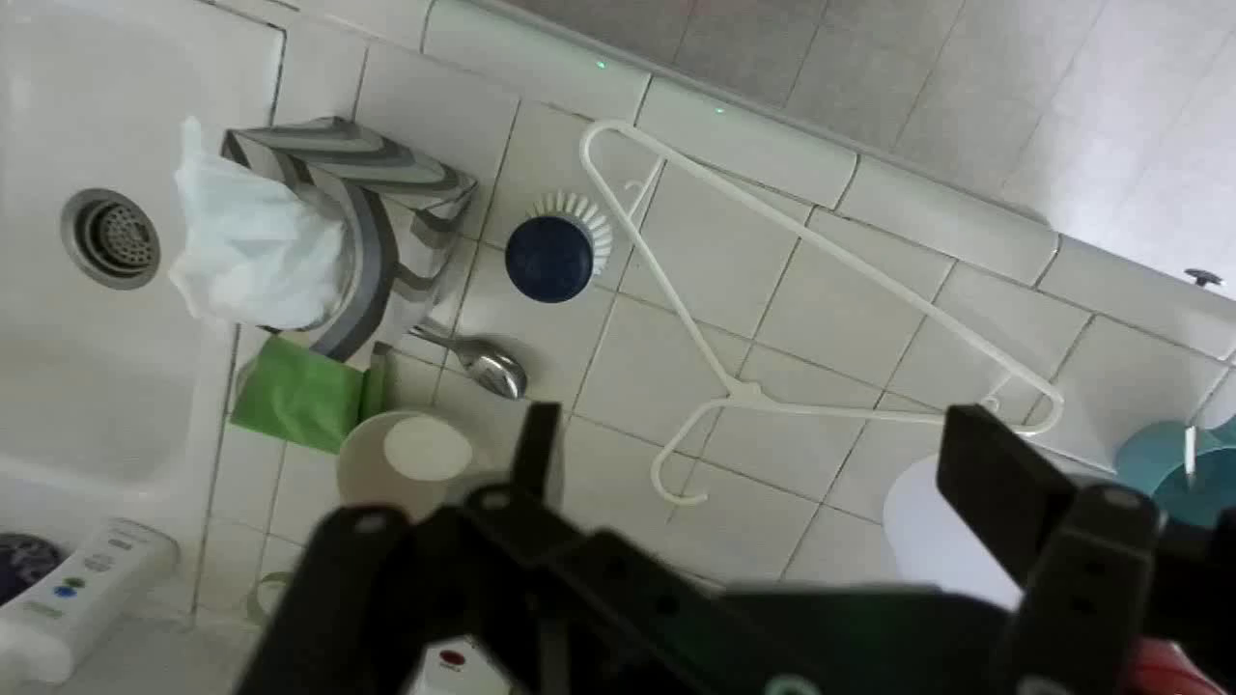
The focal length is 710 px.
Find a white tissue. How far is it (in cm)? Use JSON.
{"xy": [255, 273], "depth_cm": 34.9}
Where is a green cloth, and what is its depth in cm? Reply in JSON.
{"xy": [306, 399], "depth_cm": 57.2}
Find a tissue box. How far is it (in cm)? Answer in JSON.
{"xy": [401, 194], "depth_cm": 40.9}
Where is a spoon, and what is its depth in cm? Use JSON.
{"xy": [491, 365], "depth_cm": 54.6}
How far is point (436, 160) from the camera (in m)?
0.516
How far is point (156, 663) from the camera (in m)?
0.658
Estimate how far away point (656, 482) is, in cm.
59.5
